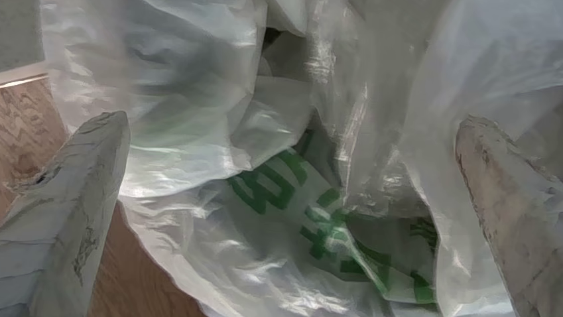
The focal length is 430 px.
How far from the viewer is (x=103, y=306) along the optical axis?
26.69 inches

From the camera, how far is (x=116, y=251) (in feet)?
2.008

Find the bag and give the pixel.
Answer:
(295, 202)

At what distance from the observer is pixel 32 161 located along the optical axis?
1.935ft

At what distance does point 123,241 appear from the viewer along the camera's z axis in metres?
0.600

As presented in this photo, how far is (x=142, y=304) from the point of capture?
2.123ft

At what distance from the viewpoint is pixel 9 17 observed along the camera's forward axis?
0.311m
